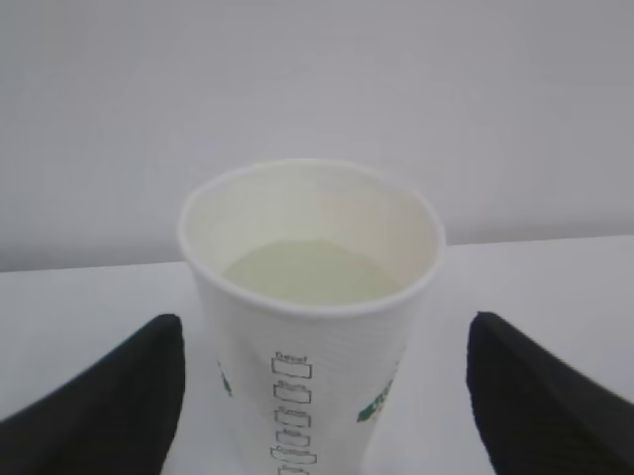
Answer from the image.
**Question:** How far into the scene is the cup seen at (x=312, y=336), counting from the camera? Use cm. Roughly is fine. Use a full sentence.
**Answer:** The distance from the camera to the cup seen at (x=312, y=336) is 13 centimeters.

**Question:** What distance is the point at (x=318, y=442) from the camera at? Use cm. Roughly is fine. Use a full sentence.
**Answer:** The distance between the lens and the point at (x=318, y=442) is 17 centimeters.

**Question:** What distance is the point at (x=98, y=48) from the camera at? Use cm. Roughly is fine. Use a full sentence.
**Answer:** The point at (x=98, y=48) is at a depth of 26 centimeters.

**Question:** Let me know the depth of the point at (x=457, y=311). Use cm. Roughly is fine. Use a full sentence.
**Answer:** The depth of the point at (x=457, y=311) is 30 centimeters.

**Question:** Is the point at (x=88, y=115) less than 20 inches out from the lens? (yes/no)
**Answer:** yes

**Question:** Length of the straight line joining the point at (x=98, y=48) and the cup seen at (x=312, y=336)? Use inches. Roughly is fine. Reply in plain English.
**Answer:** Straight-line distance, the point at (x=98, y=48) to the cup seen at (x=312, y=336): 8 inches.

